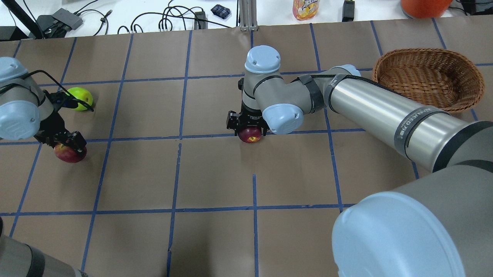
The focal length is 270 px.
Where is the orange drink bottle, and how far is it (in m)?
(302, 10), 1.154 m
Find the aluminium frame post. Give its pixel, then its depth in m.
(247, 8), 0.977 m
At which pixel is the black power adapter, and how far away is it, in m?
(348, 7), 1.166 m
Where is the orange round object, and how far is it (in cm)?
(418, 9), 109.9 cm
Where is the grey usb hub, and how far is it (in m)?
(72, 20), 1.226 m
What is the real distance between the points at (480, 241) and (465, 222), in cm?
1.4
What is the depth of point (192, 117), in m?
0.922
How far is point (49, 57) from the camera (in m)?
1.086
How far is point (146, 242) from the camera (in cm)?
76.3
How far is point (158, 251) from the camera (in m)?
0.749
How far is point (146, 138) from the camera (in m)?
0.901
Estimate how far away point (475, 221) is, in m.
0.199
